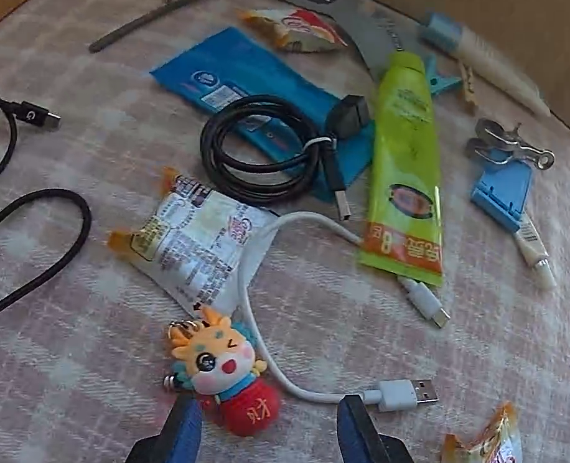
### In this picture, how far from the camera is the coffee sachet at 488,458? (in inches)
I'd estimate 5.0 inches.

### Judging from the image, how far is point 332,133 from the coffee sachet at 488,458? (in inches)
The distance is about 6.4 inches.

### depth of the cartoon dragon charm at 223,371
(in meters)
The depth is 0.115 meters.

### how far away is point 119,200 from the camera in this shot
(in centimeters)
Somewhere near 15.1 centimeters.

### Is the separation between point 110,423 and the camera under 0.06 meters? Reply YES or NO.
NO

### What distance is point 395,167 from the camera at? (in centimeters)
Estimated at 17.9 centimeters.

